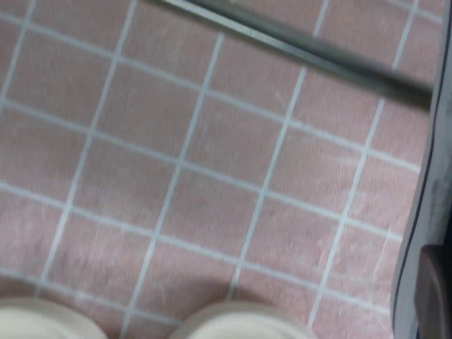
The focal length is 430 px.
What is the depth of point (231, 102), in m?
0.238
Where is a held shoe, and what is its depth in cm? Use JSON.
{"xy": [237, 325], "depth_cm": 22.1}
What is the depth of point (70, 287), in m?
0.232
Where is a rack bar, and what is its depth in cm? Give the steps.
Position in the image: (302, 52)
Opposite edges: (288, 57), (300, 29)
Apparent span = √((300 - 288)² + (57 - 29)²) = 30 px
Physical span ≈ 1.6 cm
Depth = focal length · physical span / apparent span = 430 · 1.6 / 30 = 22.9 cm
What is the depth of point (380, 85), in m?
0.245
